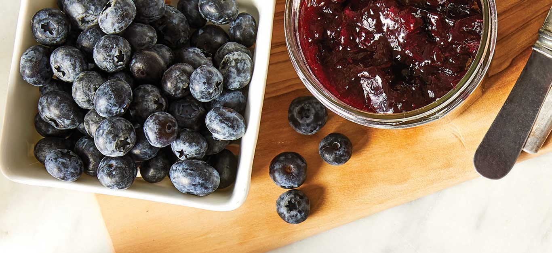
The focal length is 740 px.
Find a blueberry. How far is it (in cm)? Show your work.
Location: (194, 177)
Edges: (169, 171), (219, 183)
Size in the image = √((219 − 169)² + (183 − 171)²) = 51 px
Real size ≈ 1.8 cm
Depth = focal length × real size / size in the image = 740 × 1.8 / 51 = 26.1 cm
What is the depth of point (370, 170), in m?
0.297
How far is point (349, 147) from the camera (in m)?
0.287
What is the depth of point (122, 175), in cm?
25.4
